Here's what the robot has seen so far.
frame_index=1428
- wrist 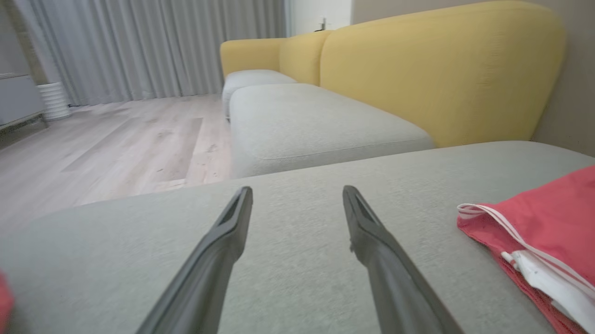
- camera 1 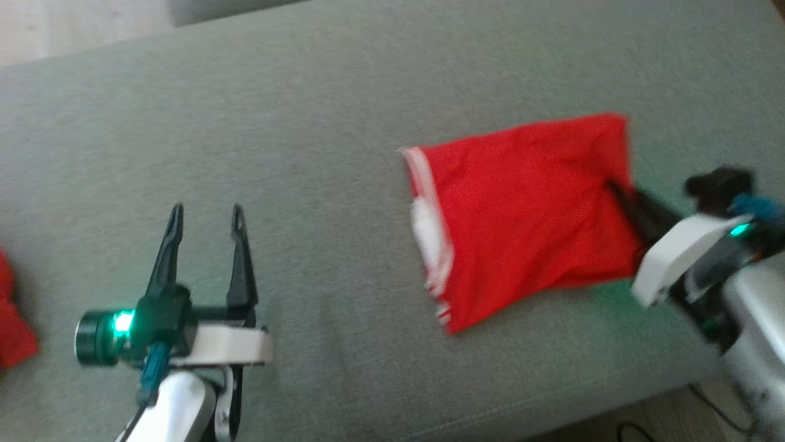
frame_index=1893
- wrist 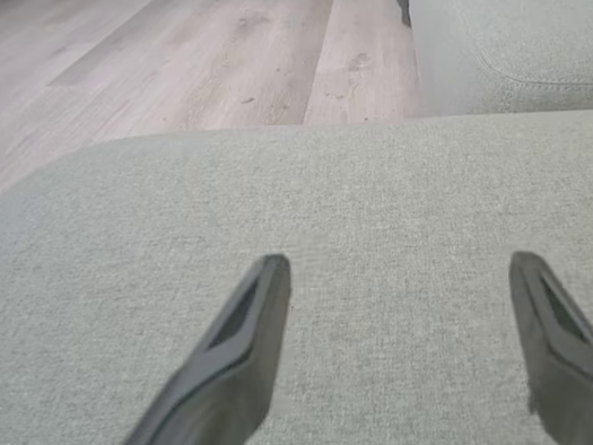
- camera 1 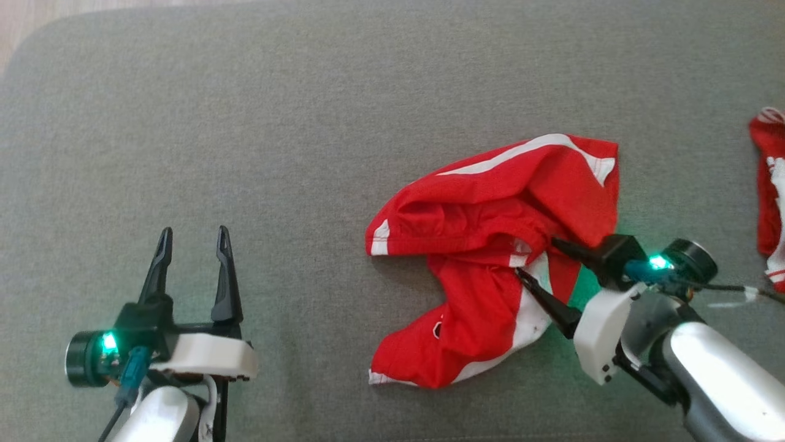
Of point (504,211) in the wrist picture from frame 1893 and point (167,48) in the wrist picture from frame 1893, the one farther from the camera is point (167,48) in the wrist picture from frame 1893.
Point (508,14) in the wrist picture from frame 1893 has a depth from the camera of 63cm.
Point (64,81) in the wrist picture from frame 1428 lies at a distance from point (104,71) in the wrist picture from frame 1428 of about 50cm.
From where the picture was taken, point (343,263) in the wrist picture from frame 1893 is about 26cm away.
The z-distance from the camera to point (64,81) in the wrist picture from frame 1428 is 270cm.
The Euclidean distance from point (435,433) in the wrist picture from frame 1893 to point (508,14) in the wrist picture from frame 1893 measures 59cm.
